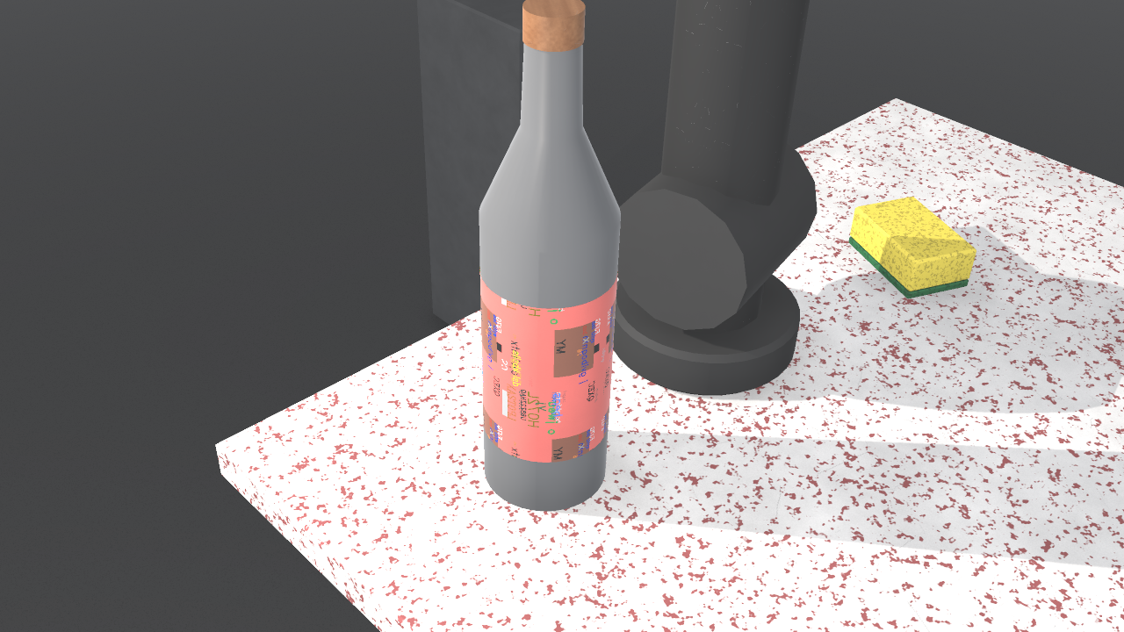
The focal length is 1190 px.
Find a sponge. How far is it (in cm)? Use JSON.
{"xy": [911, 247], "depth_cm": 89.8}
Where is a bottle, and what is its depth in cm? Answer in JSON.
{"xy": [548, 283], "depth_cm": 61.5}
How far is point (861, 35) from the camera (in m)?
3.652
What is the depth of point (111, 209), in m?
2.726
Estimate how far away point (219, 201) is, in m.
2.765
